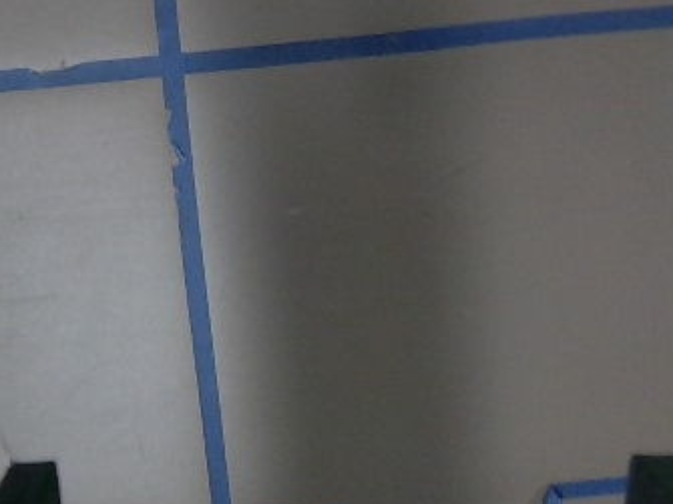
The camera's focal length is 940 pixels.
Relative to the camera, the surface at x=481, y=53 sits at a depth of 429 mm.
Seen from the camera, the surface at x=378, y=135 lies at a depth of 436 mm.
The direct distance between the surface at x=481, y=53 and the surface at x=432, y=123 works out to 38 mm.
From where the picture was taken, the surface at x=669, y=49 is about 436 mm away.
